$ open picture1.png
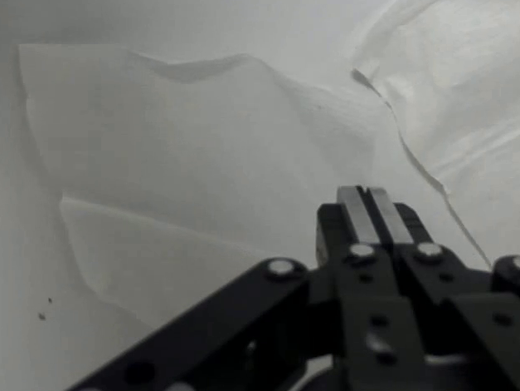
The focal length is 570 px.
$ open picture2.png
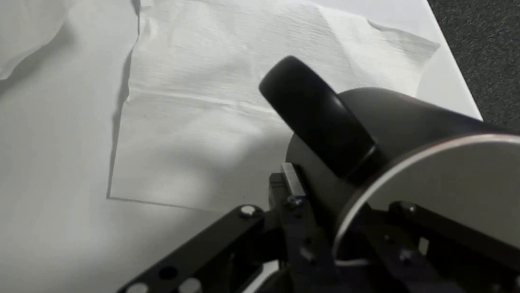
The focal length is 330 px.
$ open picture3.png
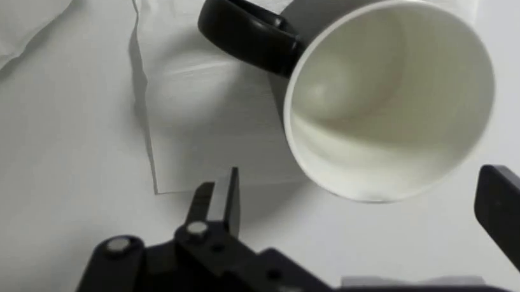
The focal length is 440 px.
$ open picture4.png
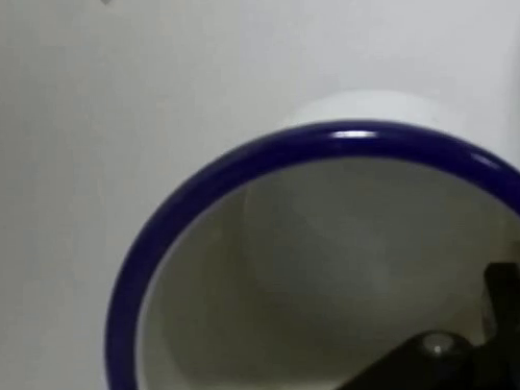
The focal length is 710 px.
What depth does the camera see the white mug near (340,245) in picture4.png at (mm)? 200 mm
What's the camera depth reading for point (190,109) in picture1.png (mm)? 251 mm
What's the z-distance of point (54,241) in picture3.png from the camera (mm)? 298 mm
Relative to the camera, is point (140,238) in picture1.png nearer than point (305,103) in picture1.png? no
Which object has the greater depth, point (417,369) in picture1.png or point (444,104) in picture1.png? point (444,104) in picture1.png
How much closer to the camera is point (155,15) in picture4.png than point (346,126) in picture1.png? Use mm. 35 mm
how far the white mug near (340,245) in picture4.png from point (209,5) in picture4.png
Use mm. 73 mm
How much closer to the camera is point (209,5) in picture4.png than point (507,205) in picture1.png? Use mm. 34 mm
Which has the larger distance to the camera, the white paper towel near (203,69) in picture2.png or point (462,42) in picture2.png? point (462,42) in picture2.png
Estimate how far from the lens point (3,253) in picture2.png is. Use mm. 234 mm
